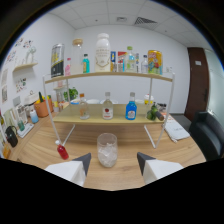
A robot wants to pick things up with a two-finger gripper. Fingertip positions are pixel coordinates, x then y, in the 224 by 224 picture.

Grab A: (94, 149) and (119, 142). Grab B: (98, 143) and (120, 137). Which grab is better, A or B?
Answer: A

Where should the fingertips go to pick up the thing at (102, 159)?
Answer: [[94, 146], [120, 144]]

